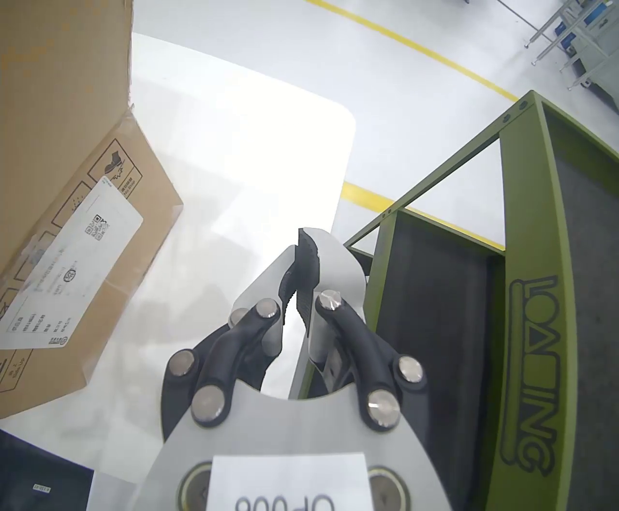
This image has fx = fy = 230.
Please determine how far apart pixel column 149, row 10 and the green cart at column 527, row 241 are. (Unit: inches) 79.6 inches
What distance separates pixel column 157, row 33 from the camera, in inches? 46.1 inches
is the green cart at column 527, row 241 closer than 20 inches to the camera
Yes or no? yes
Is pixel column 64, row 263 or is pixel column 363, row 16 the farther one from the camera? pixel column 363, row 16
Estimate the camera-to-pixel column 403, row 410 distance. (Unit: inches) 2.4 inches
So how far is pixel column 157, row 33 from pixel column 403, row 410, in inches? 72.4 inches
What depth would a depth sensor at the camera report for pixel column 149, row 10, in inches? 47.8 inches
